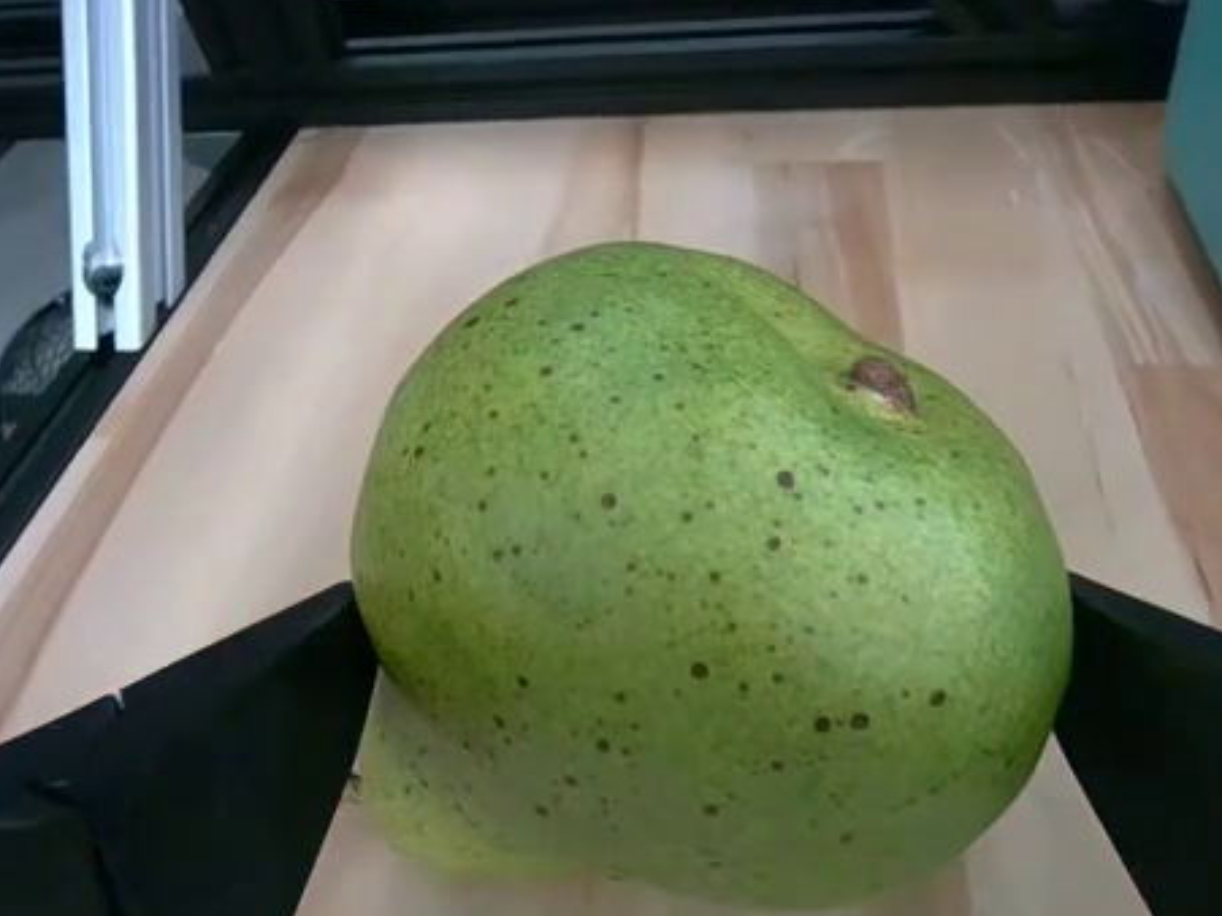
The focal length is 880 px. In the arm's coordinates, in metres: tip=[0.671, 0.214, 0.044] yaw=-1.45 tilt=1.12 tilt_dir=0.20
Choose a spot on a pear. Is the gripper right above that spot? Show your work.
Pear: at (713, 575)
Going straight down, the gripper lands at: (723, 625)
Offset right in the image ≈ 0.000 m
Offset up in the image ≈ -0.014 m, after correcting for the viewing angle (in raw pixels, the point is above the landing spot)
Image right, in the arm's axes = (cos(yaw), sin(yaw)) = (cos(-1.45), sin(-1.45)) = (0.121, -0.993)
Image up, in the arm's axes = (-sin(yaw), cos(yaw)) = (0.993, 0.121)
Move = offset right · image right + offset up · image up = 0.000 · (0.121, -0.993) + (-0.014) · (0.993, 0.121) = (-0.014, -0.002) m
Goal = tip + move = (0.671, 0.214) + (-0.014, -0.002) = (0.657, 0.212) m
Distance to move = √((-0.014)² + (-0.002)²) = 0.014 m
Lined up (within 0.02 m)? 0.014 < 0.02, so yes
